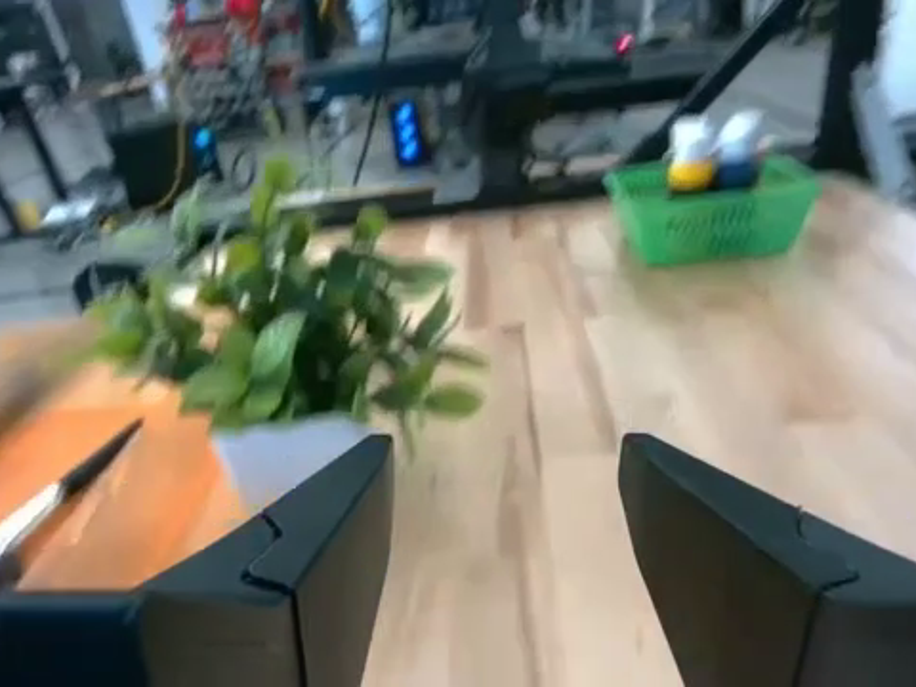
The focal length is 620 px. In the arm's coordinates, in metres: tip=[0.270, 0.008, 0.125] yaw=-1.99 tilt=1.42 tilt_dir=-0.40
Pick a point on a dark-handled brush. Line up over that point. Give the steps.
Dark-handled brush: pixel (39, 506)
Where the gripper would land: below the image
Error right in the image ≈ -0.253 m
Error up in the image ≈ 0.161 m
Image right, in the arm's axes = (cos(yaw), sin(yaw)) = (cos(-1.99), sin(-1.99)) = (-0.407, -0.913)
Image up, in the arm's axes = (-sin(yaw), cos(yaw)) = (0.913, -0.407)
Move = error right · image right + error up · image up = -0.253 · (-0.407, -0.913) + 0.161 · (0.913, -0.407) = (0.250, 0.165) m
Goal = tip + move = (0.270, 0.008) + (0.250, 0.165) = (0.520, 0.173) m
Distance to move = √(0.250² + 0.165²) = 0.300 m
Already lined up (within 0.02 m)? 0.300 ≥ 0.02, so no
